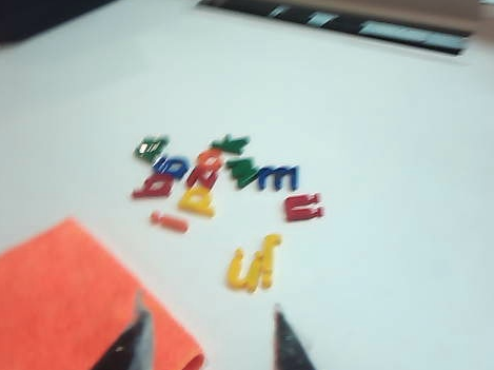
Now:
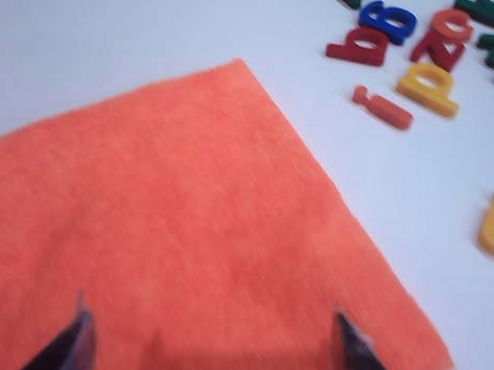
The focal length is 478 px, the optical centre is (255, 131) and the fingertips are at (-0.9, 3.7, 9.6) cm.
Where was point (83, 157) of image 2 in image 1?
out of view
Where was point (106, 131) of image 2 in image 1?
out of view
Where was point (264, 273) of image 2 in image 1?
[92, 342]
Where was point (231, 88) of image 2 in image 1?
[63, 238]
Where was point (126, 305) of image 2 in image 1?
out of view
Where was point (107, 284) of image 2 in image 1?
out of view
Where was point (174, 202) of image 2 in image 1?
[30, 319]
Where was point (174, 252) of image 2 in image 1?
[32, 347]
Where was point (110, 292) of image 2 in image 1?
out of view
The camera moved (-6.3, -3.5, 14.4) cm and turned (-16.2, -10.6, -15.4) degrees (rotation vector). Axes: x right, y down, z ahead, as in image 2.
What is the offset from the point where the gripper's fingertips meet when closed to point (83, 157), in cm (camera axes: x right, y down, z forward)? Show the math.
In image 1: out of view, so can't triangulate
Depth by eye ≈ 19.9 cm
Right of the camera = (x − centre x) × depth ÷ focal length = (83 − 255) × 19.9 ÷ 478 = -7.2 cm
Down from the camera = (y − centre y) × depth ÷ focal length = (157 − 131) × 19.9 ÷ 478 = 1.1 cm
Offset = (right, down, depth) − fingertips = (-7.2, 1.1, 19.9) − (-0.9, 3.7, 9.6) = (-6.3, -2.6, 10.3) cm
Would closing now pinch that exact spot? no
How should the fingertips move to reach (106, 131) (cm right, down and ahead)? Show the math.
In image 1: out of view, so can't triangulate
Depth by eye ≈ 20.9 cm
Right of the camera = (x − centre x) × depth ÷ focal length = (106 − 255) × 20.9 ÷ 478 = -6.5 cm
Down from the camera = (y − centre y) × depth ÷ focal length = (131 − 131) × 20.9 ÷ 478 = 0.0 cm
Offset = (right, down, depth) − fingertips = (-6.5, 0.0, 20.9) − (-0.9, 3.7, 9.6) = (-5.6, -3.7, 11.3) cm
Would closing now pinch that exact spot? no
